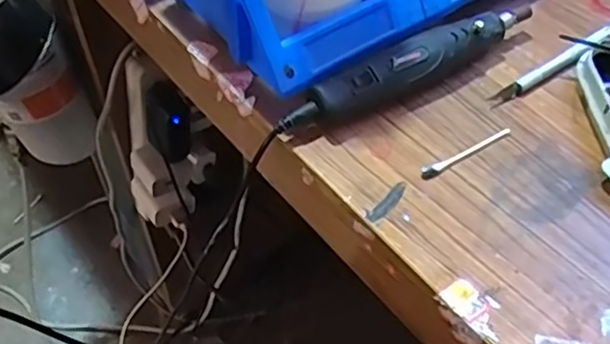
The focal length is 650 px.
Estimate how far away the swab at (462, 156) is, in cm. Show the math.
Edges: (421, 175), (510, 133)
Physical size across the view ≈ 5.4 cm
Size in the image = √((510 − 421)² + (175 − 133)²) = 98 px
Distance = focal length × physical size ÷ size in the image = 650 × 5.4 ÷ 98 = 35.8 cm
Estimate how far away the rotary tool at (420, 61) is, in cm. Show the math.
Edges: (277, 126), (532, 10)
Physical size across the view ≈ 16.3 cm
Size in the image = √((532 − 277)² + (126 − 10)²) = 280 px
Distance = focal length × physical size ÷ size in the image = 650 × 16.3 ÷ 280 = 37.8 cm
